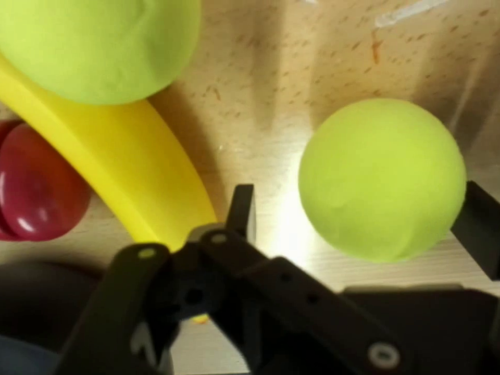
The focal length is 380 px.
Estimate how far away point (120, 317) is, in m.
0.08
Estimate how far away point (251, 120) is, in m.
0.17
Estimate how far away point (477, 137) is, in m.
0.16
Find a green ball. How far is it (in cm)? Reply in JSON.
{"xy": [384, 170], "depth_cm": 11.7}
